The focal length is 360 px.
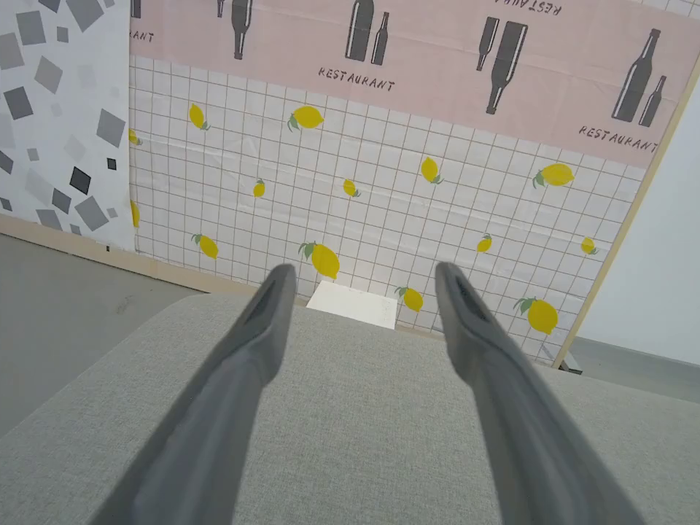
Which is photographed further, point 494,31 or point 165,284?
point 165,284

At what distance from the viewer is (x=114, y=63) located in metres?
0.859

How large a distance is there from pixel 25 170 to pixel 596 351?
72.49 inches

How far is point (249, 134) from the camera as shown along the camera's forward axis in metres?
0.882

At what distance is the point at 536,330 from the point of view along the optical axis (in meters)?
0.953

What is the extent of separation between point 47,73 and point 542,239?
133.5 centimetres

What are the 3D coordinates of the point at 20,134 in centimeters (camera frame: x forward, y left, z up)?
(98.2, 94.9, 36.7)

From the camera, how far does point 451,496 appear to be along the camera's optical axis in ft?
0.874

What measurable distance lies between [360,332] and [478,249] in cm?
55.9

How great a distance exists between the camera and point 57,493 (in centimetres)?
22.8

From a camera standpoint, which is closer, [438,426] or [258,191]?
[438,426]

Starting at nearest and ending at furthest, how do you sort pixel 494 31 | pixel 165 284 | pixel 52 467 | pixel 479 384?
pixel 479 384, pixel 52 467, pixel 494 31, pixel 165 284

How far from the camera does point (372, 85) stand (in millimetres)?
796

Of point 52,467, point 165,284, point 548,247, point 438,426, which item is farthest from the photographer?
point 165,284

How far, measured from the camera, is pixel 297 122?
2.796 ft

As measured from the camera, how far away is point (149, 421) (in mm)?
287

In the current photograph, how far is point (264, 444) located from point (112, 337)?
76.9 cm

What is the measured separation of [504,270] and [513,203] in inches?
6.76

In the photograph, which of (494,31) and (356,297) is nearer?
(494,31)

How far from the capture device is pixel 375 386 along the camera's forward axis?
36.2cm

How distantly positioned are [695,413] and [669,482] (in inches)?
6.68

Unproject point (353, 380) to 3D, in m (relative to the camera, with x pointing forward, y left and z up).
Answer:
(0.366, -0.003, -0.118)

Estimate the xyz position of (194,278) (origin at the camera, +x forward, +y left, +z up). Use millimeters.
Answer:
(1084, 471, -48)
